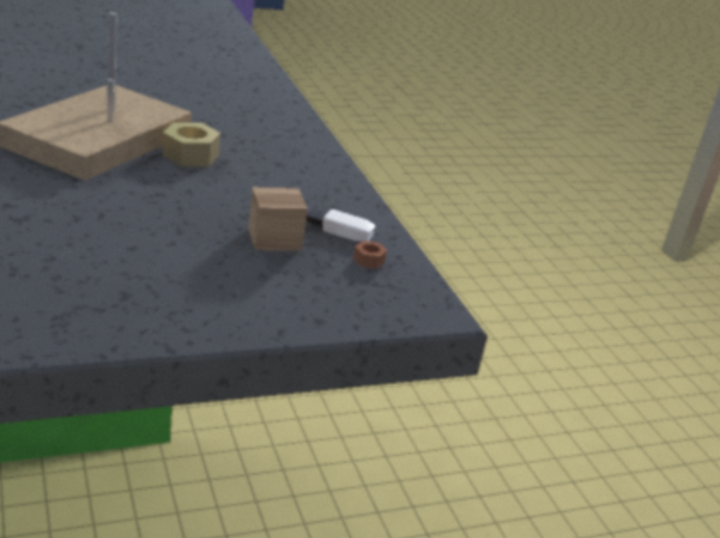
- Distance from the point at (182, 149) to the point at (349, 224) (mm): 129
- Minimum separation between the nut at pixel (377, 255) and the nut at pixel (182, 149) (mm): 135
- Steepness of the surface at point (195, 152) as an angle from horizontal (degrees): 90
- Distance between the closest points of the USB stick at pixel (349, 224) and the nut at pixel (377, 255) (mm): 12
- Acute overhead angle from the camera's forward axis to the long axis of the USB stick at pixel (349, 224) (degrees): 74
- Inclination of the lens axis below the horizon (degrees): 30
